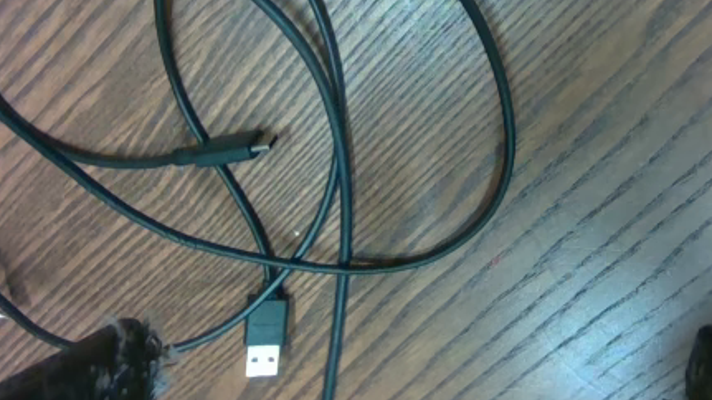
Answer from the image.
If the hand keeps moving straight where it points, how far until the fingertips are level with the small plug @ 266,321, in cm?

That'd be 8.7 centimeters.

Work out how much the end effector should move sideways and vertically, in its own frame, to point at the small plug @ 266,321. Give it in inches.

You'd move 2.5 inches to the left and 2.8 inches down.

